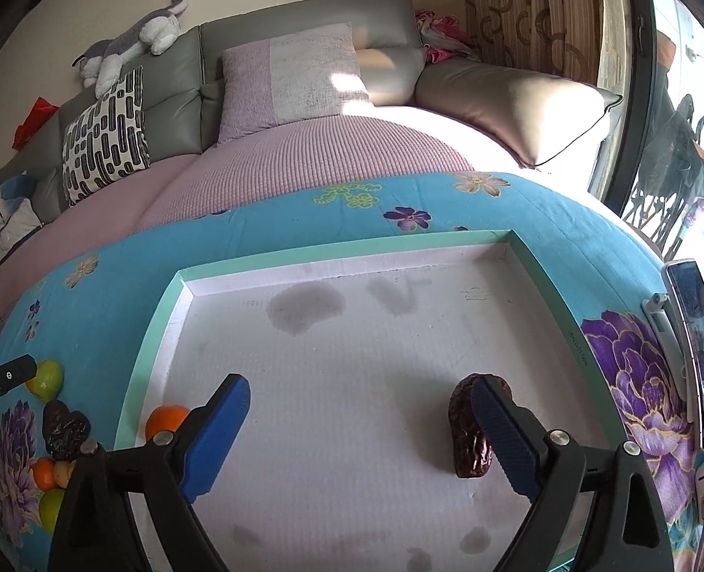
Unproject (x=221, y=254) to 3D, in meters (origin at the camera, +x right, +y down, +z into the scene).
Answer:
(-0.139, -0.034, 0.287)

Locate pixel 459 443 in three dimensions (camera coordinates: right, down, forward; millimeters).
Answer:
(53, 78, 122)

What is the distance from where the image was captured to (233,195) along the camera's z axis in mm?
409

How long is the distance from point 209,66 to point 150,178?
501 mm

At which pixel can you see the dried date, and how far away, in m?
[472, 434], 0.119 m

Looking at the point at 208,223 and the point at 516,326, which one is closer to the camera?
the point at 516,326

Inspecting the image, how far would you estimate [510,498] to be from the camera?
0.354 feet

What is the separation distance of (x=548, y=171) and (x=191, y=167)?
752mm

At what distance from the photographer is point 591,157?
39.9cm

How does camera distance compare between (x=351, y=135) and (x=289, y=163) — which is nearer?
(x=289, y=163)

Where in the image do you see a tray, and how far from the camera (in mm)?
(160, 312), 196 mm

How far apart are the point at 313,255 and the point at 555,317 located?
7.42 inches

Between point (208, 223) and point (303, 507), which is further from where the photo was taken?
point (208, 223)

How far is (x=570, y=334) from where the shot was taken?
0.494 ft

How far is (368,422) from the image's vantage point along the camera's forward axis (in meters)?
0.153

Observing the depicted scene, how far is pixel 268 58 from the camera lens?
59.5 centimetres

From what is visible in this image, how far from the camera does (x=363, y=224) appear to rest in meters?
0.292

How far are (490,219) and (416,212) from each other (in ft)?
0.270

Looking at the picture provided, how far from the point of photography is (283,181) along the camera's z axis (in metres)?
0.412
